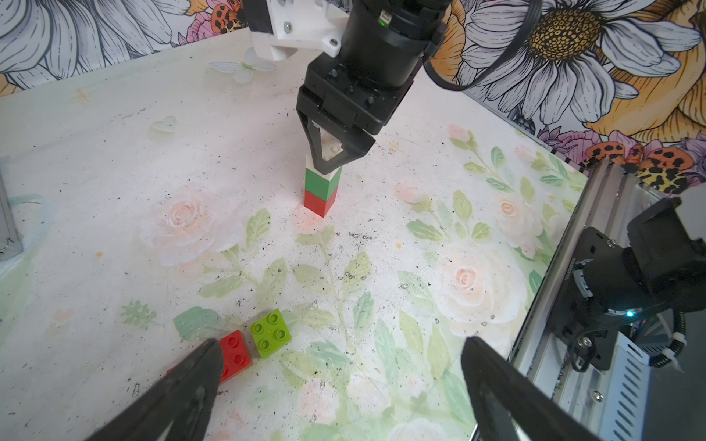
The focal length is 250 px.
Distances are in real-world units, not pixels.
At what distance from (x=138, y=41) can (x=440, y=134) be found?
0.567 meters

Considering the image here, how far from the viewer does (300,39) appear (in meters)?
0.195

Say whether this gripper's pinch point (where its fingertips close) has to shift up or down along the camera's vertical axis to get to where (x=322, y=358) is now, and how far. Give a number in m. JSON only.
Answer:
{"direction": "down", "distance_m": 0.087}

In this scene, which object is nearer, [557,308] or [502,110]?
[557,308]

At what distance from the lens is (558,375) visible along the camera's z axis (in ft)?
0.911

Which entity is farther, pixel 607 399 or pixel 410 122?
pixel 410 122

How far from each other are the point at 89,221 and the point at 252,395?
0.261 meters

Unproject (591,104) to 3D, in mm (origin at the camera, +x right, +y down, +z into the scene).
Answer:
(469, -194, 470)

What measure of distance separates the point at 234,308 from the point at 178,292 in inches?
2.36

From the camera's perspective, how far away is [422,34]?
0.160 meters

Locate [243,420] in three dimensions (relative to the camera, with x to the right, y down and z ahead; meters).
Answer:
(-0.089, 0.171, 0.218)

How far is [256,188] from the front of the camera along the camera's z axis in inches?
13.31

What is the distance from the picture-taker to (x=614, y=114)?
456mm

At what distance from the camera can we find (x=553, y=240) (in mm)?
371

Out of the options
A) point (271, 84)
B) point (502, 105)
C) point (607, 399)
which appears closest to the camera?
point (607, 399)

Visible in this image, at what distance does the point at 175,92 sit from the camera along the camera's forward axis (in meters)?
0.405

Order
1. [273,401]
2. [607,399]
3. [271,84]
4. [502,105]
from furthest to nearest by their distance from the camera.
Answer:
[502,105] → [271,84] → [607,399] → [273,401]

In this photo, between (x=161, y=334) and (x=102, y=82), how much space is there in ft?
1.311

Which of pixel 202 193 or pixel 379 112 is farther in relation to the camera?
pixel 202 193

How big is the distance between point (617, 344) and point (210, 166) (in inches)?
22.21

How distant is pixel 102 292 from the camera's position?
9.85 inches

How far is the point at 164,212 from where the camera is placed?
0.302 m

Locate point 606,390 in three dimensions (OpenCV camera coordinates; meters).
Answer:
(0.289, 0.183, 0.274)

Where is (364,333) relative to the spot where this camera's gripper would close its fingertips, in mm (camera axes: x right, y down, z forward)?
(21, 72, 172)

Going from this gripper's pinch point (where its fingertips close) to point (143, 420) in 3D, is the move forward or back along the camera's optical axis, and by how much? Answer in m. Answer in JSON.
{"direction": "back", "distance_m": 0.036}

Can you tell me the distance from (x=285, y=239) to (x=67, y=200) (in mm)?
258

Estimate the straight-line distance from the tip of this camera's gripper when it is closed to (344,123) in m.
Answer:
0.151
